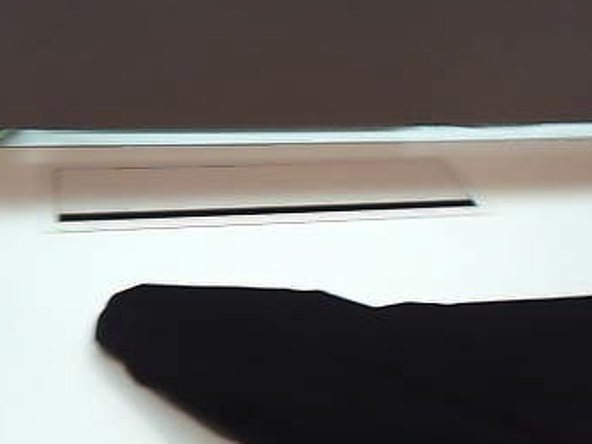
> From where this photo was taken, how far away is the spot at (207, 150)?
78.1 cm.
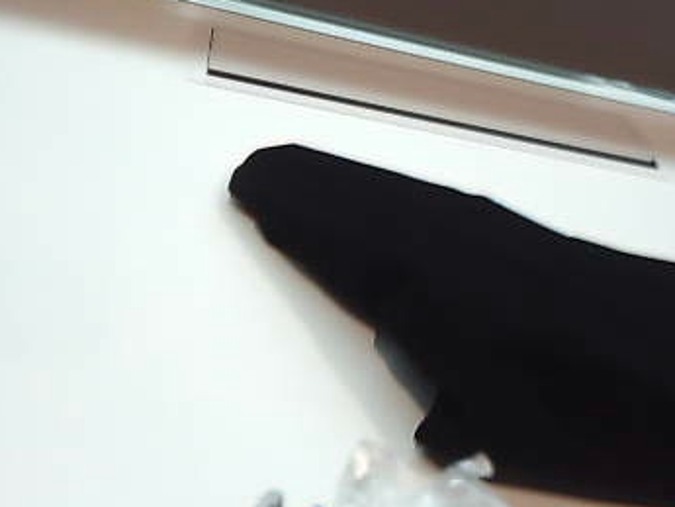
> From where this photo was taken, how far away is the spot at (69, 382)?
37.5 cm.
